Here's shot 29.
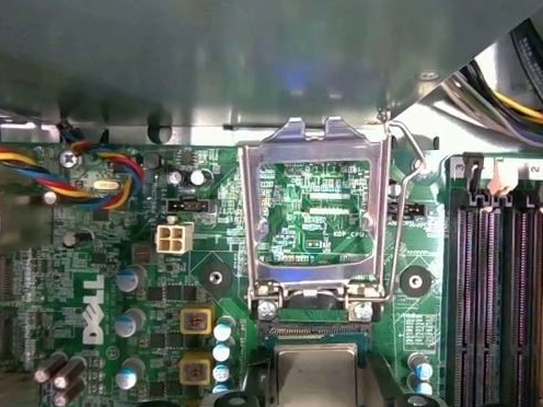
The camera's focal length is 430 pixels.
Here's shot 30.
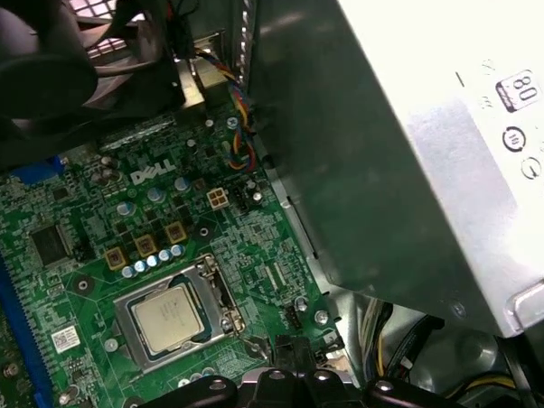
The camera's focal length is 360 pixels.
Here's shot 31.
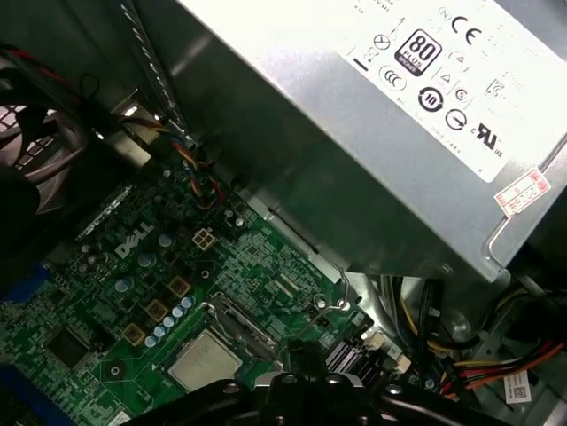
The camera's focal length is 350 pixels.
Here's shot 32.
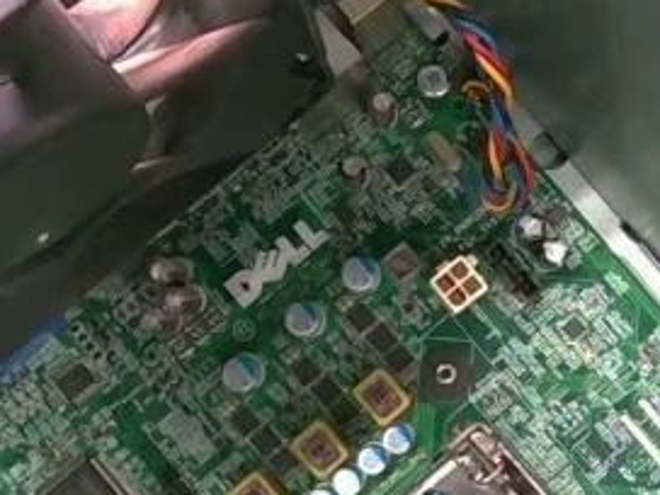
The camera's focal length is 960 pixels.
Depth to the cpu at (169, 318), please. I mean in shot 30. The z-distance from the camera to the cpu at (169, 318) is 7.9 in.
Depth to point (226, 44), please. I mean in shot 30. The camera's distance to point (226, 44) comes out to 7.9 in.
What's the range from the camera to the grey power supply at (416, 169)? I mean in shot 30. The camera sees the grey power supply at (416, 169) at a depth of 3.4 in.
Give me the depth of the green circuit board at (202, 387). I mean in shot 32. The camera sees the green circuit board at (202, 387) at a depth of 9.1 in.
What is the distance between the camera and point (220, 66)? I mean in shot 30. The distance between the lens and point (220, 66) is 6.0 in.
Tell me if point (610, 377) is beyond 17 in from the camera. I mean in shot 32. no
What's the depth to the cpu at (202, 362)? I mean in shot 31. The camera's distance to the cpu at (202, 362) comes out to 8.0 in.
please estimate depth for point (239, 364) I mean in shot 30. The distance between the lens and point (239, 364) is 8.1 in.
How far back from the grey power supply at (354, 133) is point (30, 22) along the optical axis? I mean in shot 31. Seen from the camera, point (30, 22) lies further off than the grey power supply at (354, 133) by about 1.1 in.
